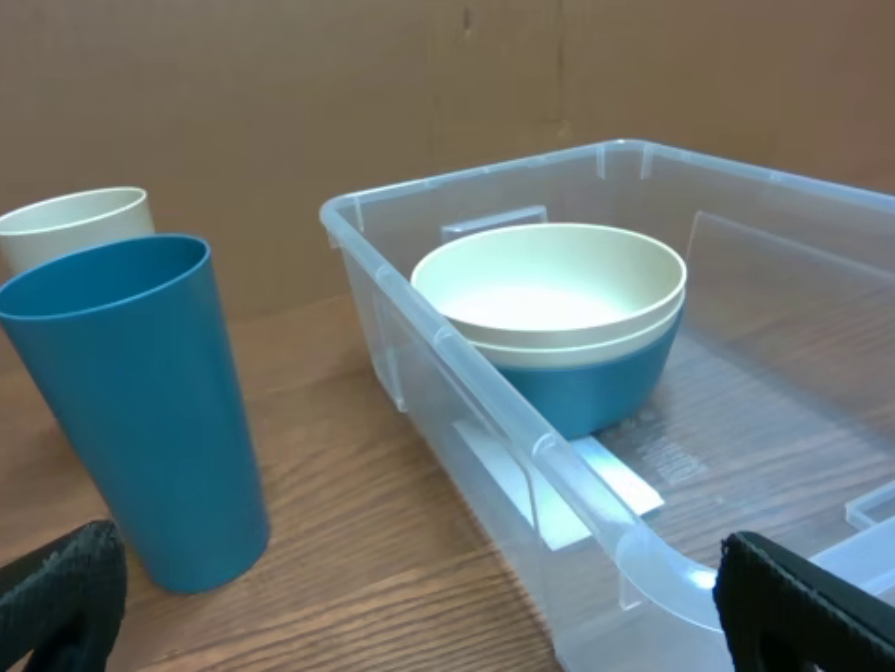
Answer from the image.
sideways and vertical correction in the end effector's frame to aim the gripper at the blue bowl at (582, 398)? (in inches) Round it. The in-plane displacement from the gripper axis to the blue bowl at (582, 398) amounts to 3 in to the right and 4 in down.
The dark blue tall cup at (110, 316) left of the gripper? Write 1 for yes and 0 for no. 1
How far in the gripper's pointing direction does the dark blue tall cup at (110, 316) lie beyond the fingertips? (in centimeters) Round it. Still 14 cm.
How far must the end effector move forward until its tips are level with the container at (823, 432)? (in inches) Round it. Around 9 in forward.
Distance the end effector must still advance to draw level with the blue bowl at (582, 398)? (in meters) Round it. Close to 0.22 m.
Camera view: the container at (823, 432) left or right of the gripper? Right, no doubt.
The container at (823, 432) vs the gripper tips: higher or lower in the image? In the image, the container at (823, 432) appears higher than the gripper tips.
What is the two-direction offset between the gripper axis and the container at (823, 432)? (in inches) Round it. Shift 9 in to the right and 5 in down.
